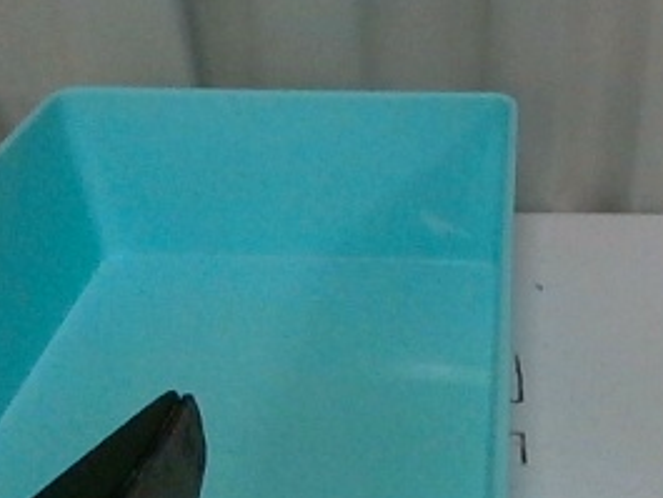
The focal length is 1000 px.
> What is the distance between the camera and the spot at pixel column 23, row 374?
51.1 cm.
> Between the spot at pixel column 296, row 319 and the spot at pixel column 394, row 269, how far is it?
6.4 cm.
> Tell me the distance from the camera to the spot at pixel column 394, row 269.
56.0 cm.
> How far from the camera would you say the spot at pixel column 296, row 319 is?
53.2 cm.
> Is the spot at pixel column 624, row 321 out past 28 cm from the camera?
Yes.
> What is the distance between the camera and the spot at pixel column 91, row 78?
57.5 cm.
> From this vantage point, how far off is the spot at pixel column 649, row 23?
51.2 cm.
